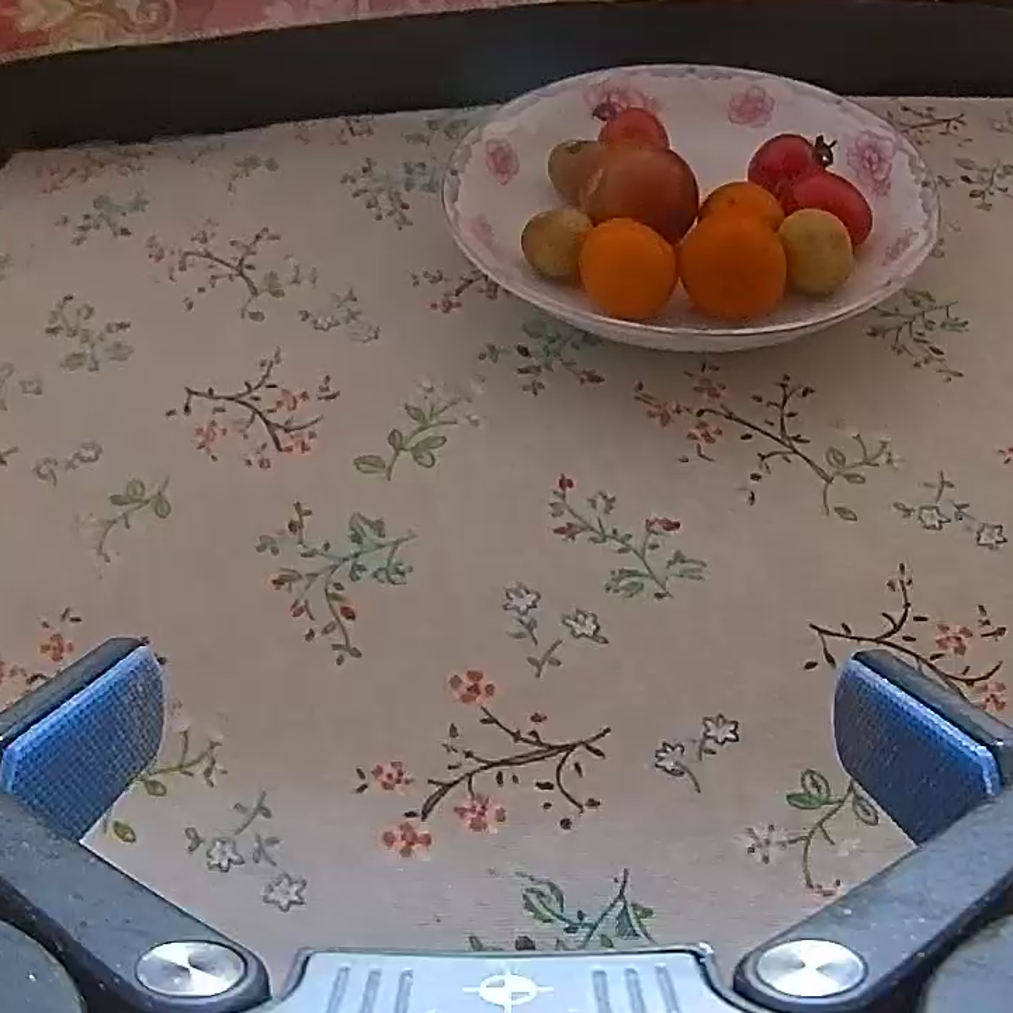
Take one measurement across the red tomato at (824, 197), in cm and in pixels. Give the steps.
True size ≈ 3.1 cm
Opposite edges: (795, 181), (871, 224)
Size in pixels = sqrt((871 - 795)^2 + (224 - 181)^2) = 87 px
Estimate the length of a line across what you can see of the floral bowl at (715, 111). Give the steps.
True size ≈ 17.6 cm
Opposite edges: (446, 207), (936, 207)
Size in pixels = 936 - 446 = 490 px
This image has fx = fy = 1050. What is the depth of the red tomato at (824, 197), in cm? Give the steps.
Distance from the camera = focal length * true size / size in pixels = 1050 * 3.1 / 87 = 37.4 cm
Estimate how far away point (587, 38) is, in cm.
45.7
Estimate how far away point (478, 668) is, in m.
0.266
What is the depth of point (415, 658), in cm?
26.9
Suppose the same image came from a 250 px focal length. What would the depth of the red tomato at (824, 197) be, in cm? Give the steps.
Distance from the camera = focal length * true size / size in pixels = 250 * 3.1 / 87 = 8.9 cm
